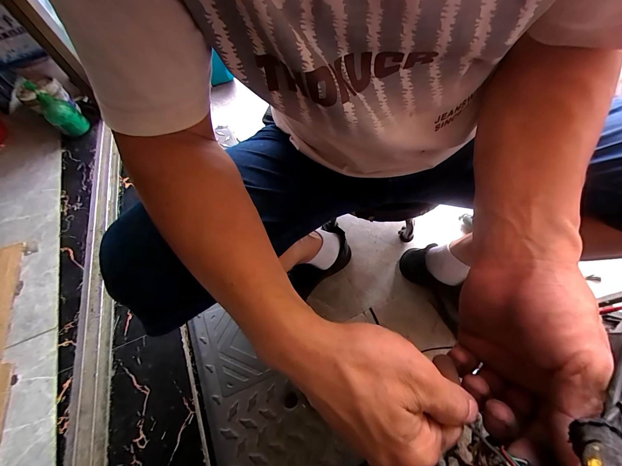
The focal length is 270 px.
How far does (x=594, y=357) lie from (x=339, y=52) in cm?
28.9

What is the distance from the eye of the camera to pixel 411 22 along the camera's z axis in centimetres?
20.3

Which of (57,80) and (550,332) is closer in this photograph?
(550,332)

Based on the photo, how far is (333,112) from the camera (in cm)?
25.7

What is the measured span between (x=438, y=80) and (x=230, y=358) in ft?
1.949

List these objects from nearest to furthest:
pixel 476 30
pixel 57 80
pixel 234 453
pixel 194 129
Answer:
pixel 476 30 < pixel 194 129 < pixel 234 453 < pixel 57 80

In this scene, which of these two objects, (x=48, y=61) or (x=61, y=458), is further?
(x=48, y=61)

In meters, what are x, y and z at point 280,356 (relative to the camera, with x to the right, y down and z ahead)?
(-0.020, 0.079, 0.173)

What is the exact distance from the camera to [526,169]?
0.229 m

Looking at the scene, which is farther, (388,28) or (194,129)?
(194,129)

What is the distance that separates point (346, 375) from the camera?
0.530 ft

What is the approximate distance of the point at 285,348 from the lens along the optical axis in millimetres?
171

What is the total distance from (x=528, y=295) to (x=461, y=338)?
3.43 inches

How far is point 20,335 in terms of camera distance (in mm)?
588

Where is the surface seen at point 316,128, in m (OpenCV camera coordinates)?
(0.007, -0.117, 0.300)

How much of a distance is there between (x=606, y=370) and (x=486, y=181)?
0.160m

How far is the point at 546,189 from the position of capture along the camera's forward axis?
215 millimetres

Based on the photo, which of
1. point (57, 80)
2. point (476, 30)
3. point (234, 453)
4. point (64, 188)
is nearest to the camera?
point (476, 30)

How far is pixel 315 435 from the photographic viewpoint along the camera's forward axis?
0.520 meters

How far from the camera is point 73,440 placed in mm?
502

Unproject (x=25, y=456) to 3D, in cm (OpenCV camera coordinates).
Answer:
(-53.3, 41.8, 50.1)

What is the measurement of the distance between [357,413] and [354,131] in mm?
245

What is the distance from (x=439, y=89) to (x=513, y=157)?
0.103 m
